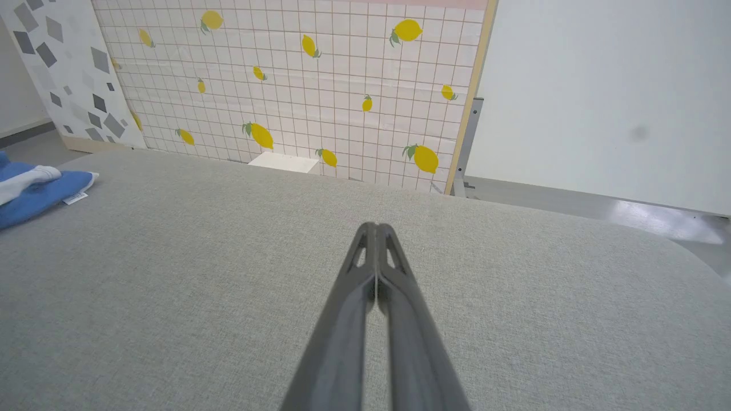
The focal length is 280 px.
- Check whether the distance from the camera to the point at (x=677, y=116) is below 200 cm. True or false?
- true
- how far the point at (x=288, y=306) from the point at (x=229, y=93)
- Estimated: 92.7 cm.
- Depth-wise, which is further back, the point at (x=288, y=306) or the point at (x=655, y=224)?
- the point at (x=655, y=224)
